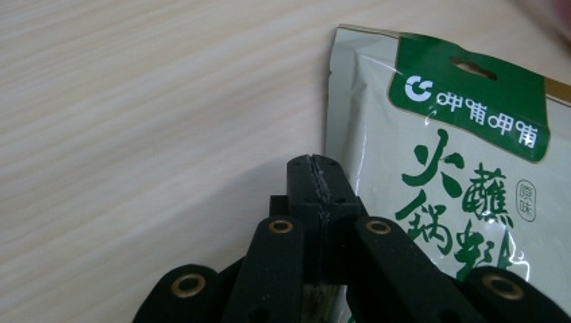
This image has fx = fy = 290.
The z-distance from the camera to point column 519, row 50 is 5.8 inches.
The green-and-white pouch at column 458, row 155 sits 4.6 inches from the camera.
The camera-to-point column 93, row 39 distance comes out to 5.5 inches.
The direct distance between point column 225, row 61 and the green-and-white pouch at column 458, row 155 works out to 4.3 inches.
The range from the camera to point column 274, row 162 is 4.9 inches.
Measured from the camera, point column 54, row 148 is 4.8 inches away.
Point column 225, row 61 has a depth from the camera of 5.5 inches.
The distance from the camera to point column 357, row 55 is 4.8 inches.
